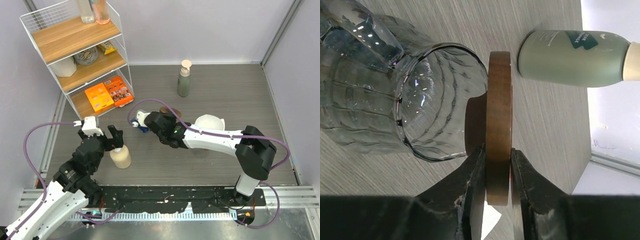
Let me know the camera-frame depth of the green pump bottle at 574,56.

31.4 cm

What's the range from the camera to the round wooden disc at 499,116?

12.8 cm

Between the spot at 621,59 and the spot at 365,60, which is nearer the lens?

the spot at 365,60

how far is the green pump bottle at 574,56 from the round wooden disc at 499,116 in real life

22.8 cm

